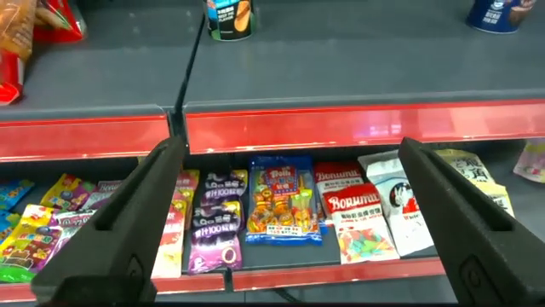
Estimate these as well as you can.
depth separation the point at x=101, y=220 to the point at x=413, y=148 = 4.0 centimetres
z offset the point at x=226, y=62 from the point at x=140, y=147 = 5.2 centimetres
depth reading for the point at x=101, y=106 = 27.1 centimetres
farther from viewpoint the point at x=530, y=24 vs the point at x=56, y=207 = the point at x=56, y=207
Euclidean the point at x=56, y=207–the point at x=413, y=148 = 79.9 centimetres
